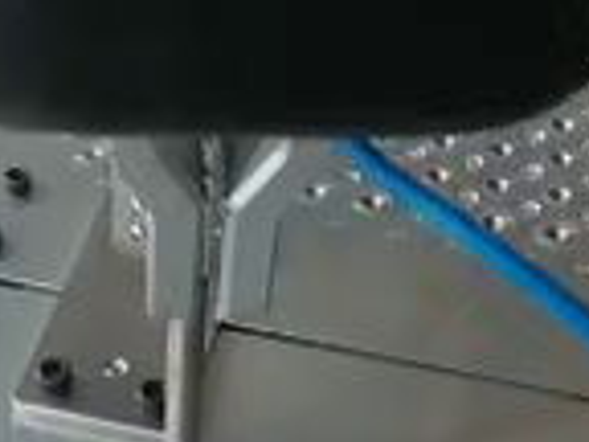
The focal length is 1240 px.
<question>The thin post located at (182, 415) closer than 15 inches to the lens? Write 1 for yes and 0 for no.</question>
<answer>1</answer>
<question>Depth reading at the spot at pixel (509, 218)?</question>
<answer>Roughly 17.0 inches</answer>
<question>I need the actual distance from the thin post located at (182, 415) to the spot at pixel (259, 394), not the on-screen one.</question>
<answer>Roughly 3.3 inches</answer>
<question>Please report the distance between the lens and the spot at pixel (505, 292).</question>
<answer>Roughly 16.0 inches</answer>
